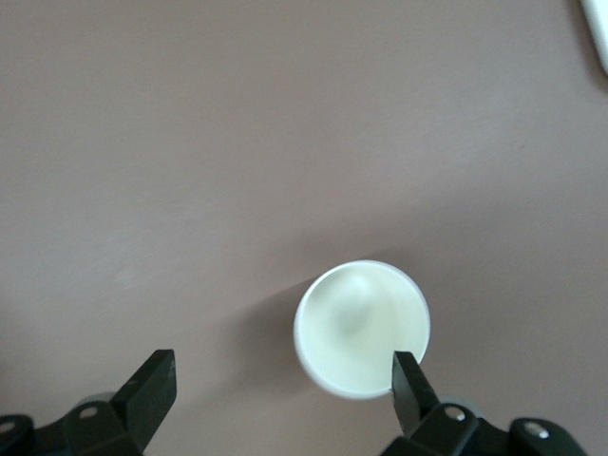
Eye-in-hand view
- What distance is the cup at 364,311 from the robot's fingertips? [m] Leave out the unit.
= 0.13
